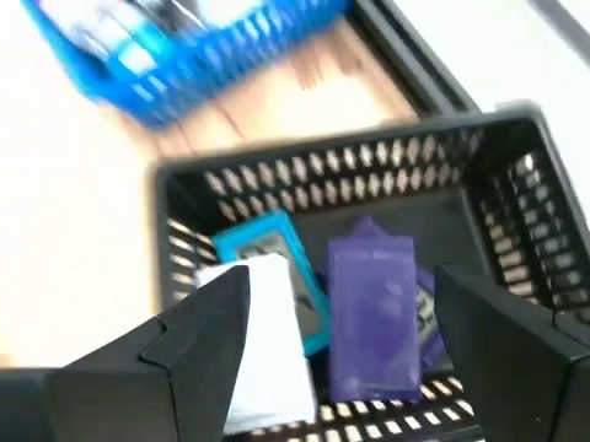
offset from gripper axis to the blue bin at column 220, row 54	5 centimetres left / 6 centimetres up
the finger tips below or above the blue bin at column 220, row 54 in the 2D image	below
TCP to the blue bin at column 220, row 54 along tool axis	10 centimetres
